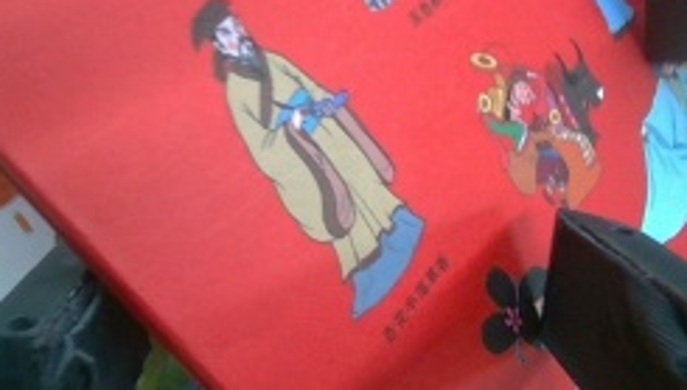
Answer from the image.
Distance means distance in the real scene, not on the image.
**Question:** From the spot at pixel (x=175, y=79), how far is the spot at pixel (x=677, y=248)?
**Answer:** Estimated: 14.1 cm.

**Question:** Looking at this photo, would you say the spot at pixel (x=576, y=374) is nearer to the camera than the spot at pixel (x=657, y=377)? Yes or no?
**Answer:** No

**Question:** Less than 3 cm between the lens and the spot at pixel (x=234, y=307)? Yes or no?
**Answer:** No

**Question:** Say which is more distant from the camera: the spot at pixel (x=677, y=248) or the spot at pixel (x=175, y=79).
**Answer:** I'd go with the spot at pixel (x=677, y=248).

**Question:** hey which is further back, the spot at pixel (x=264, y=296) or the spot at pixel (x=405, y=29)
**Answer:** the spot at pixel (x=405, y=29)

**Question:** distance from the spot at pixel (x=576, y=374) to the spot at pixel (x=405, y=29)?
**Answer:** Around 5.9 cm, point to point.

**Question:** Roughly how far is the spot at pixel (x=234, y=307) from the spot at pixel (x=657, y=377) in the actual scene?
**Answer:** Around 5.1 cm, point to point.

